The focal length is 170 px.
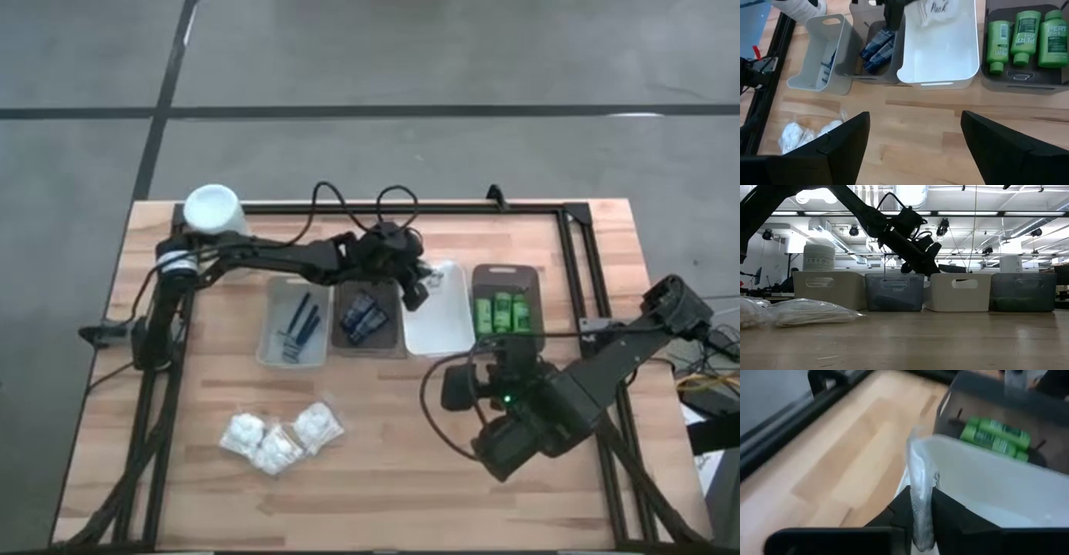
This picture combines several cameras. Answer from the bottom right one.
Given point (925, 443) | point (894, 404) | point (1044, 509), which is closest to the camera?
point (925, 443)

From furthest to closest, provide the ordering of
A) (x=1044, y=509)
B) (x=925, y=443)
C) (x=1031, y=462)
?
1. (x=1031, y=462)
2. (x=1044, y=509)
3. (x=925, y=443)

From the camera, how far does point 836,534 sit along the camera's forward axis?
1.39 inches

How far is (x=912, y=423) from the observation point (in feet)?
0.953

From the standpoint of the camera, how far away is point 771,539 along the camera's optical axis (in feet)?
0.119

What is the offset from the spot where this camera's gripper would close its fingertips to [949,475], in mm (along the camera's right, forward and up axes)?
(39, 79, 6)

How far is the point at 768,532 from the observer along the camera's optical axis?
16.8 cm

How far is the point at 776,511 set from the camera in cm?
18.1

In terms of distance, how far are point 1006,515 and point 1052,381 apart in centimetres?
28.1

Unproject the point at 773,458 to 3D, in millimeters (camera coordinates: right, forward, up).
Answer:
(-177, 219, 7)

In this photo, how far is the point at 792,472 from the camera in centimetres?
21.1

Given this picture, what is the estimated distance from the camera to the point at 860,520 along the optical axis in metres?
0.186

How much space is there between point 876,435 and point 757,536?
0.186 meters

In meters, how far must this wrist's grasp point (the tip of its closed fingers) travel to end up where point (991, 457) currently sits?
0.091

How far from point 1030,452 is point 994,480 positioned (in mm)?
147

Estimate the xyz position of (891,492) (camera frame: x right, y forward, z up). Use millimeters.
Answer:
(-18, 211, -35)

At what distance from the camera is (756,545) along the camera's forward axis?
0.161m

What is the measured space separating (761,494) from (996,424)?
1.102 ft

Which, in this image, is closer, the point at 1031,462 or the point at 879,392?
the point at 1031,462

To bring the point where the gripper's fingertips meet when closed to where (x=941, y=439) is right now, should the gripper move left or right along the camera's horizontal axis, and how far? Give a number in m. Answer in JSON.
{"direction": "right", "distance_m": 0.024}

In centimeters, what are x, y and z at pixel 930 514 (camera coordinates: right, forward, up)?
(1.4, 9.1, -2.8)

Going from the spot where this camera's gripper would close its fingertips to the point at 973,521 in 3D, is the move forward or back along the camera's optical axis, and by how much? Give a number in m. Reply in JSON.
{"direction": "back", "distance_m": 0.048}

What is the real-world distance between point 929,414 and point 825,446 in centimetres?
18.8

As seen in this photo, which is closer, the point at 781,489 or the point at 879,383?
the point at 781,489

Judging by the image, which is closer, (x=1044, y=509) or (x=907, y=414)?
(x=1044, y=509)

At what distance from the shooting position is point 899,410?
0.307 m

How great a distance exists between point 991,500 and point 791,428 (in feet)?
0.943
